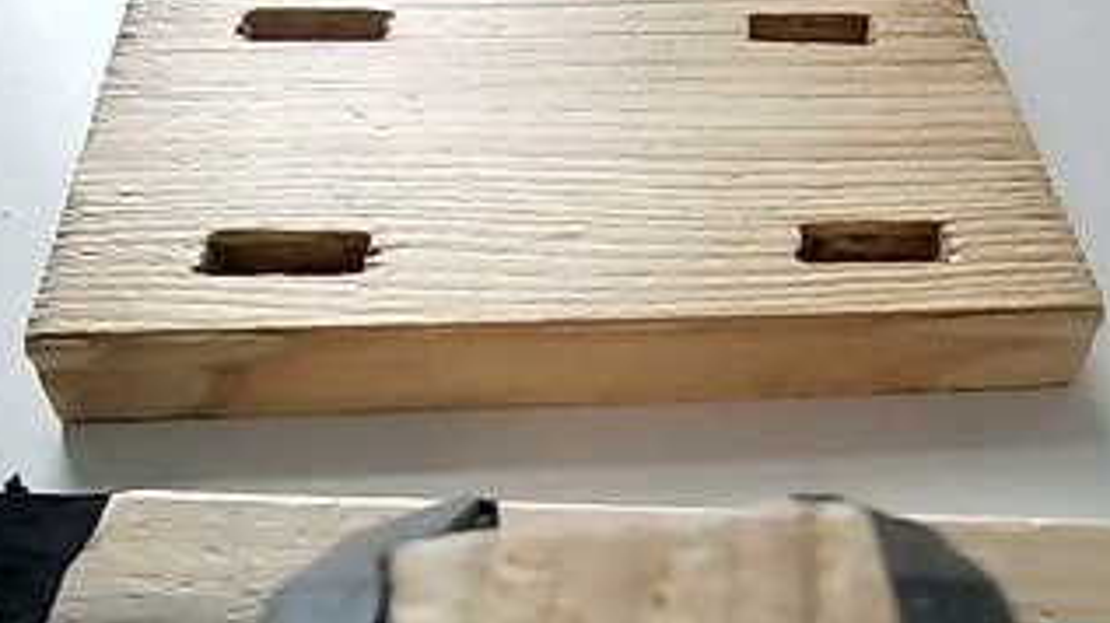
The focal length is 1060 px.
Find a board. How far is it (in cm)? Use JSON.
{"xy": [365, 190], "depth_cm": 24.1}
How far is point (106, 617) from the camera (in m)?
0.183
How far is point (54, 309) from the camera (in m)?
0.214
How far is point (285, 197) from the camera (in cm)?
23.7
